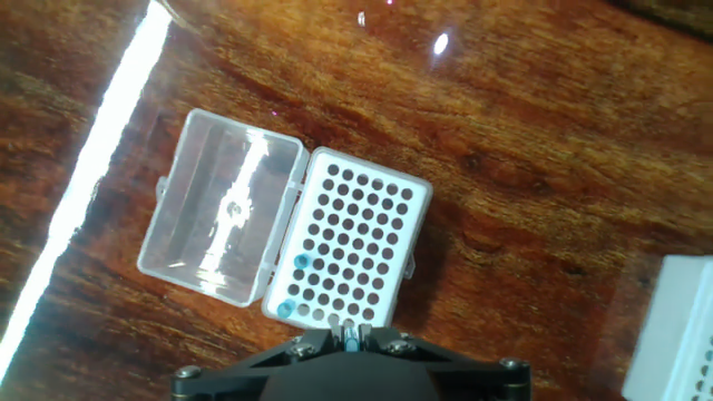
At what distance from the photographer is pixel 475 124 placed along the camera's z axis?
0.414 metres

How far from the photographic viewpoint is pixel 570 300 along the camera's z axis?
0.409m

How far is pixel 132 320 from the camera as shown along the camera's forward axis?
1.316 ft

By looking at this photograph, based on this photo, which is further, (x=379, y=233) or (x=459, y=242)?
(x=459, y=242)

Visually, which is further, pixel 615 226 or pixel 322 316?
pixel 615 226

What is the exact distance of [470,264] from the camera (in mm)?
409

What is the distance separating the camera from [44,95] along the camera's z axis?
40.6 centimetres

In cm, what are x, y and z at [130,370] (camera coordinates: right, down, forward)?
(-18.1, 13.8, 40.0)

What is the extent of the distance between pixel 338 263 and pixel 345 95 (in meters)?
0.144

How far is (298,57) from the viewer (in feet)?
1.354

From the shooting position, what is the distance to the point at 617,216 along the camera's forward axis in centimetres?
41.3

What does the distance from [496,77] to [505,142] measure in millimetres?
54

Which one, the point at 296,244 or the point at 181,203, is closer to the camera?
the point at 296,244

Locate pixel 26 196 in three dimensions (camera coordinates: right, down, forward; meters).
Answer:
(-0.266, 0.001, 0.403)

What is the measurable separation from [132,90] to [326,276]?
0.222 metres

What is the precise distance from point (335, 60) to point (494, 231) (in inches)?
7.49

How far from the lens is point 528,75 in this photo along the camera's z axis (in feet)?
1.365

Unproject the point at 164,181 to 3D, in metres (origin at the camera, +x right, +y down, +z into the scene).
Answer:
(-0.157, -0.012, 0.405)

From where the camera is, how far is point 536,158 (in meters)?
0.413

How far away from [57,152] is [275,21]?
204 mm

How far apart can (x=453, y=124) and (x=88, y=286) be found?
321mm
